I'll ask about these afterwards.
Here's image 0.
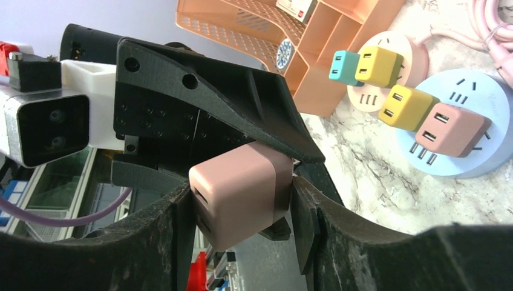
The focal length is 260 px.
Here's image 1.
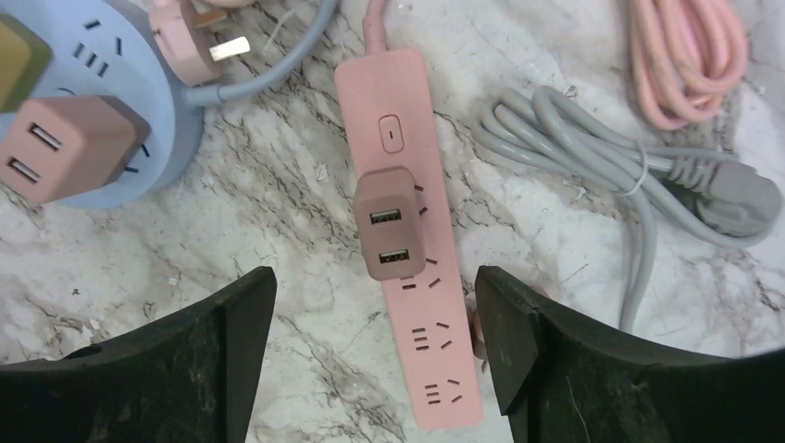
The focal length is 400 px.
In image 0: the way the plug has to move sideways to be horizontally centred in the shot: left.
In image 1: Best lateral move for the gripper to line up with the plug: left.
